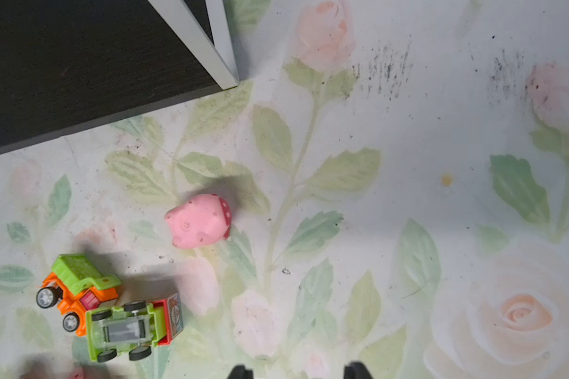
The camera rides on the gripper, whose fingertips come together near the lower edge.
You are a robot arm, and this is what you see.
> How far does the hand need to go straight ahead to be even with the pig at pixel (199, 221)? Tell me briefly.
Approx. 111 mm.
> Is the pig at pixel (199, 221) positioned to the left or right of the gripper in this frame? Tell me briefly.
Left, I think.
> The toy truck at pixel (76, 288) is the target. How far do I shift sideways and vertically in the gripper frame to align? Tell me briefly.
Shift 143 mm to the left and 59 mm down.
